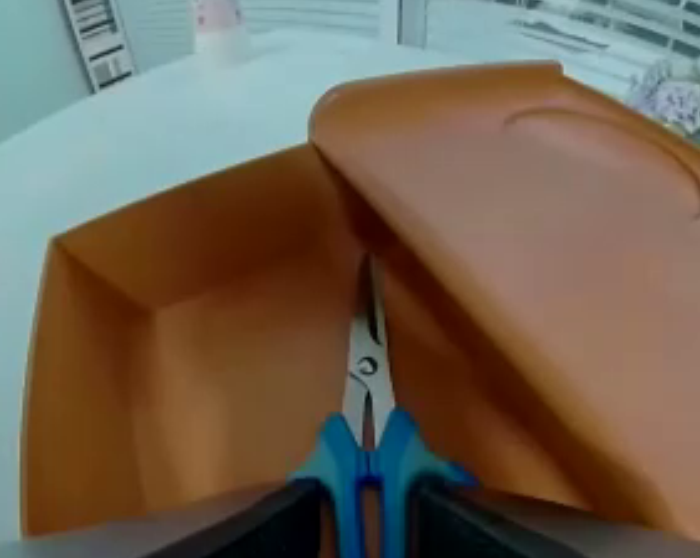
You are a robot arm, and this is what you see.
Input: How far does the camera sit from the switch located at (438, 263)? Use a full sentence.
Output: This photo doesn't show any switch.
Input: how far away is the spot at (219, 353) from the spot at (621, 110)
Use a full sentence.
Output: The estimated distance from the spot at (219, 353) to the spot at (621, 110) is 20.5 cm.
Input: Depth of the spot at (341, 68) from the viewer? Use a full sentence.
Output: From the viewpoint of this photo, the spot at (341, 68) is 40.2 cm away.
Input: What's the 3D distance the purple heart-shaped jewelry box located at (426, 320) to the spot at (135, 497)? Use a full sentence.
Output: I can't see the purple heart-shaped jewelry box here.
